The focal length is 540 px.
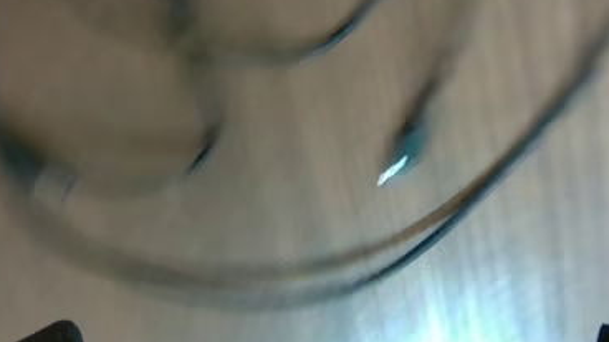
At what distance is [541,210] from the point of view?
0.648 ft

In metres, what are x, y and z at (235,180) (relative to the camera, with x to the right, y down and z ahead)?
(-0.029, 0.004, 0.234)

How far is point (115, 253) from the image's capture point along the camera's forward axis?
0.273 m

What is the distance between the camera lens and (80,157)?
25.6 cm

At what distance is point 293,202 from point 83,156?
0.334 ft

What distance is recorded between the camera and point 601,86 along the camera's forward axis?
0.174 metres

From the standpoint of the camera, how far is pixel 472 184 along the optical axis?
0.662 feet

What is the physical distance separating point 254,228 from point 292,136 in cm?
5.0

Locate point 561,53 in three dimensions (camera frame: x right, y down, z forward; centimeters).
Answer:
(8.7, -4.0, 17.3)

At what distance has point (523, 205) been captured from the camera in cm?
19.9

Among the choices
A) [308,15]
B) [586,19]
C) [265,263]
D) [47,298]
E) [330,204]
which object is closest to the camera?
[586,19]

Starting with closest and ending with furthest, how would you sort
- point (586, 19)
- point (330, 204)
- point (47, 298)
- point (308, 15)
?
point (586, 19) < point (308, 15) < point (330, 204) < point (47, 298)

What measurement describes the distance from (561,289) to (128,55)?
20.0 centimetres

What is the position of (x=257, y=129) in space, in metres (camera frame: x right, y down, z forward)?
(-0.019, -0.017, 0.221)

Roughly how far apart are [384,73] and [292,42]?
37 mm

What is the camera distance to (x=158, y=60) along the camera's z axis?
0.222m

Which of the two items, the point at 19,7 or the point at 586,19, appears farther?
the point at 19,7

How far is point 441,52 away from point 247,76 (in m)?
0.076

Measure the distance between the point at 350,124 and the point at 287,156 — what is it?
0.031 metres

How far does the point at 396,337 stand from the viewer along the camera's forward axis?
24.2 cm

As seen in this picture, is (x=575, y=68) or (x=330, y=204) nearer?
(x=575, y=68)

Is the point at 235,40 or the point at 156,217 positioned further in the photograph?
the point at 156,217

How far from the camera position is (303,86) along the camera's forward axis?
0.680 ft
